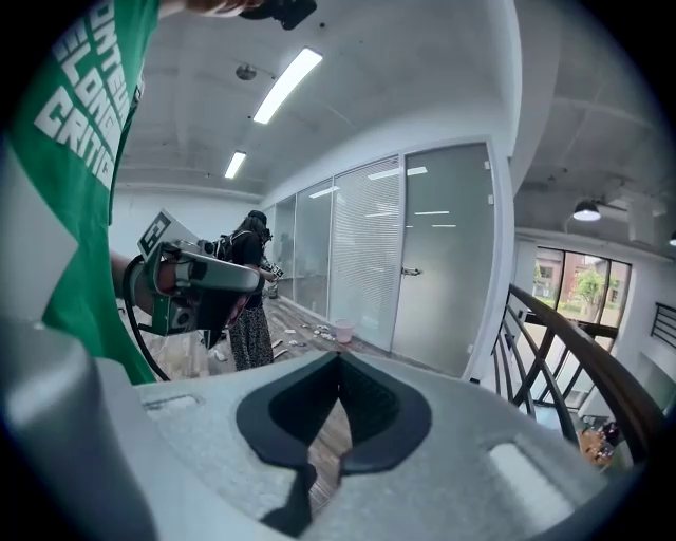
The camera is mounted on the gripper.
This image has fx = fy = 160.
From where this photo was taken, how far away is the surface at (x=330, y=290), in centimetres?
249.0 cm.
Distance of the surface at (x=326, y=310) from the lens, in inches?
100.5 in.
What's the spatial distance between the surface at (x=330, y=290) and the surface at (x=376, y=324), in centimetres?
92.0 cm.
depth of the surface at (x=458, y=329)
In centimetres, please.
126.8 cm.
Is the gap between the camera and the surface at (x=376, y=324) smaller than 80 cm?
No.
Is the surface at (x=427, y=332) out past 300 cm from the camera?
No.
